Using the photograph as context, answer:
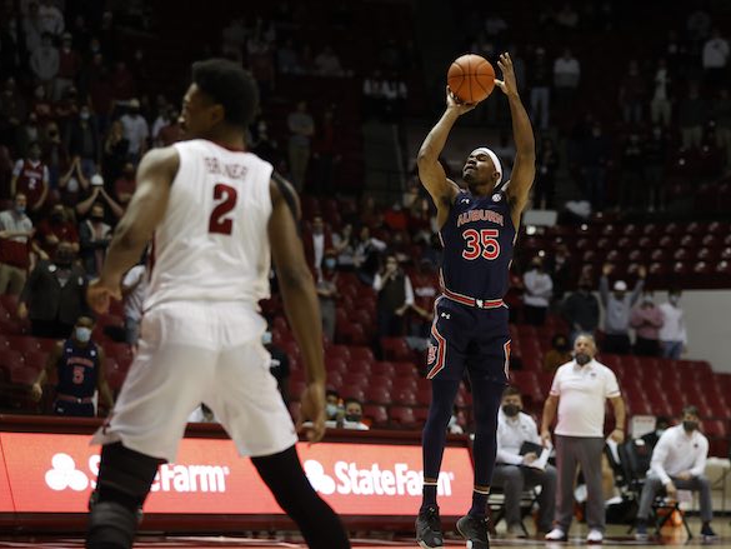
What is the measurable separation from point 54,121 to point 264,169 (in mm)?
15369

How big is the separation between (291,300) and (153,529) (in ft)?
20.8

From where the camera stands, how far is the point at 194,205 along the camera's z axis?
16.4 ft

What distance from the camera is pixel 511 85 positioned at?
8.29 meters

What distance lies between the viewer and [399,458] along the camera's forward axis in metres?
12.5

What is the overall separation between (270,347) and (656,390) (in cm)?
790

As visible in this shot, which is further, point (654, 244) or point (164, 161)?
point (654, 244)

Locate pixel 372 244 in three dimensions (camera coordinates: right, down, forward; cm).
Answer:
(11, -46, 2120)

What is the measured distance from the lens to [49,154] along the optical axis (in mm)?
19178

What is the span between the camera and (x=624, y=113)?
29.7 m

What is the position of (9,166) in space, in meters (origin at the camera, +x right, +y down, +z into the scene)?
(-4.97, -1.50, 19.33)

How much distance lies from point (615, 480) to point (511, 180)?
413 inches

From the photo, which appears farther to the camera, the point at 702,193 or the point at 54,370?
the point at 702,193

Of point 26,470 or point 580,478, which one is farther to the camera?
point 580,478

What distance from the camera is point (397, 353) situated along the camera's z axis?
19562 millimetres

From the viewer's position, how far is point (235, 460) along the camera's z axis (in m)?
11.6

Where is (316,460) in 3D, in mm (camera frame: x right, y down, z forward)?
(-422, 1611, 11977)

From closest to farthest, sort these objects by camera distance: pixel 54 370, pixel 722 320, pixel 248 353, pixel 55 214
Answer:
pixel 248 353, pixel 54 370, pixel 55 214, pixel 722 320

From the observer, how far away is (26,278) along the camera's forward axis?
16959mm

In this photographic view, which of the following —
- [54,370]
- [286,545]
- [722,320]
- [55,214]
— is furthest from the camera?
[722,320]

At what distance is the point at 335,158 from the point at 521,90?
621 centimetres

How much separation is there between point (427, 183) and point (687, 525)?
367 inches

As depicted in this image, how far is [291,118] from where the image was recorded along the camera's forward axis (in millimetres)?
24892
